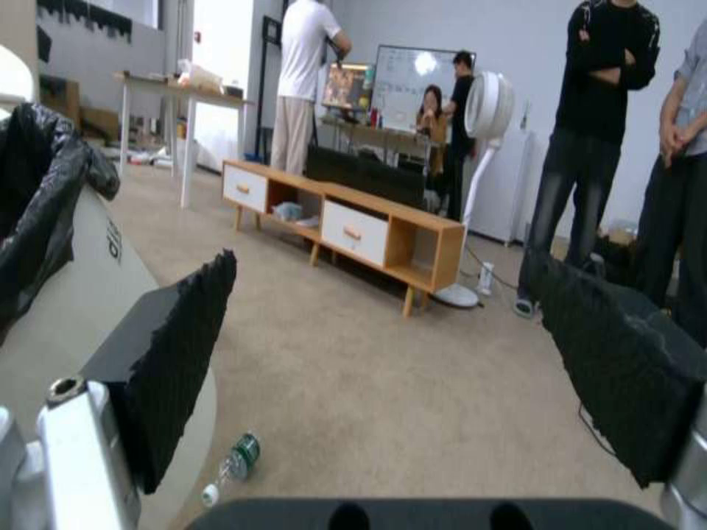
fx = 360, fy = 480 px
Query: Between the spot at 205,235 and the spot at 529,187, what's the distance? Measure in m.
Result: That's roughly 3.72 m.
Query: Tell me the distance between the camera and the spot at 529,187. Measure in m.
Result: Its depth is about 4.34 m.
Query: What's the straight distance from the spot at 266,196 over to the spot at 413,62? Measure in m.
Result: It comes to 3.33 m.
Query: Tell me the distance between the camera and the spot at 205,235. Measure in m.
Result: It's 2.40 m away.
